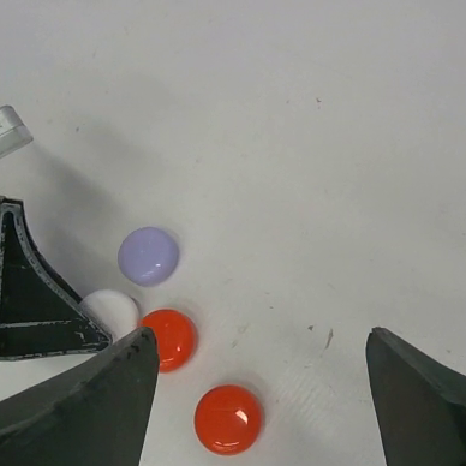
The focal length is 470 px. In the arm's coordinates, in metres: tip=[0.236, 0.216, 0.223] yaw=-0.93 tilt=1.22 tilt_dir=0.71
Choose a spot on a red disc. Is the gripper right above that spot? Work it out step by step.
Red disc: at (173, 329)
Going straight down, the gripper lands at: (313, 397)
Error right in the picture: about -0.104 m
Error up in the picture: about 0.050 m
Picture right, in the arm's axes = (cos(yaw), sin(yaw)) = (cos(-0.93), sin(-0.93)) = (0.598, -0.802)
Picture up, in the arm's axes = (-sin(yaw), cos(yaw)) = (0.802, 0.598)
Move = error right * picture right + error up * picture up = -0.104 * (0.598, -0.802) + 0.050 * (0.802, 0.598) = (-0.022, 0.113) m
Target = tip + move = (0.236, 0.216) + (-0.022, 0.113) = (0.214, 0.329) m
Length of the move = sqrt((-0.022)^2 + 0.113^2) = 0.115 m
Lined up (within 0.02 m)? 0.115 >= 0.02, so no
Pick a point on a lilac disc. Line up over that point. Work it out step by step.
Lilac disc: at (149, 254)
Going straight down, the gripper lands at: (313, 397)
Error right in the picture: about -0.129 m
Error up in the picture: about 0.112 m
Picture right, in the arm's axes = (cos(yaw), sin(yaw)) = (cos(-0.93), sin(-0.93)) = (0.598, -0.802)
Picture up, in the arm's axes = (-sin(yaw), cos(yaw)) = (0.802, 0.598)
Move = error right * picture right + error up * picture up = -0.129 * (0.598, -0.802) + 0.112 * (0.802, 0.598) = (0.013, 0.170) m
Target = tip + move = (0.236, 0.216) + (0.013, 0.170) = (0.249, 0.386) m
Length of the move = sqrt(0.013^2 + 0.170^2) = 0.170 m
Lined up before moving (within 0.02 m)? 0.170 >= 0.02, so no
